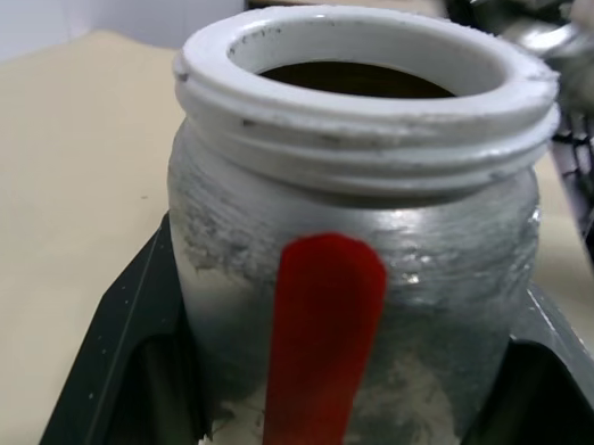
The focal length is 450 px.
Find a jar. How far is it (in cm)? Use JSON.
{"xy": [278, 163], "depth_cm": 5.2}
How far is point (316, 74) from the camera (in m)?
0.070
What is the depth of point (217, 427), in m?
0.066
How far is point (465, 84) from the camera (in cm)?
6.4
